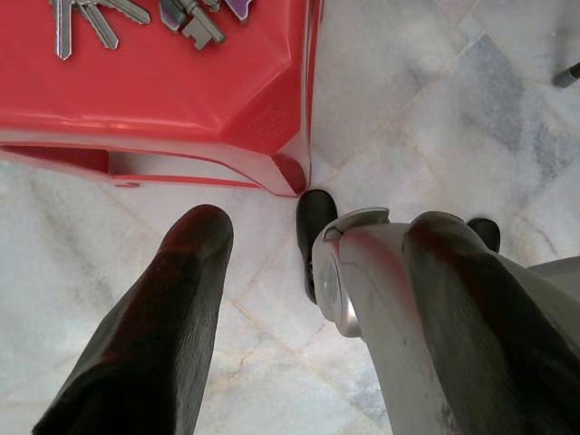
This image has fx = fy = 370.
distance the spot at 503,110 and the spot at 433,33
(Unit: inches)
6.9
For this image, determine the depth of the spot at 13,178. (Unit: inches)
23.9
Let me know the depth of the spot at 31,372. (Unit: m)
0.650
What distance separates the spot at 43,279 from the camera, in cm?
62.9
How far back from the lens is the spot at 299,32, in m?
0.181
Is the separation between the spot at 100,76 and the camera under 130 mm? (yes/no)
No.
